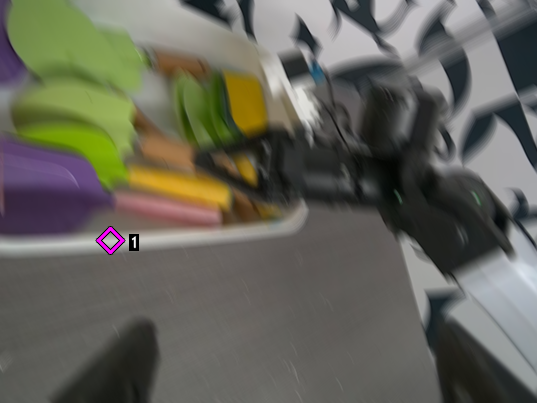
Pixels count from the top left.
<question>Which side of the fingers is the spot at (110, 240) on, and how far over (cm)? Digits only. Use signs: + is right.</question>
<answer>-13.7</answer>
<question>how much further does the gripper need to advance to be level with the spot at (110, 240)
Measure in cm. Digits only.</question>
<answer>13.8</answer>
